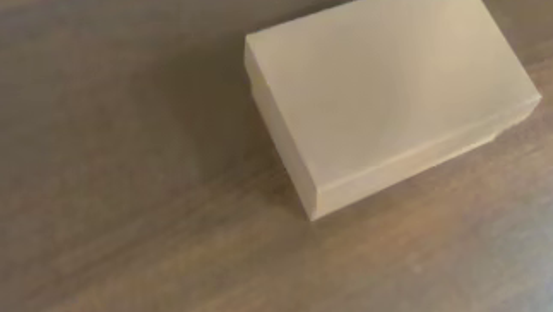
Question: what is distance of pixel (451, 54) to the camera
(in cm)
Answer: 42.5 centimeters

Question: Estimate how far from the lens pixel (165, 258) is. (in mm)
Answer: 477 millimeters

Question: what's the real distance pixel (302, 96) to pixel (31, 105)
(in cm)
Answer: 25.5 centimeters

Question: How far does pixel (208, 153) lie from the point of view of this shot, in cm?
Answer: 50.8 centimeters

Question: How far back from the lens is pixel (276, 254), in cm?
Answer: 47.5 centimeters

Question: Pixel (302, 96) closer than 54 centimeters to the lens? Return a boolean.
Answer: True

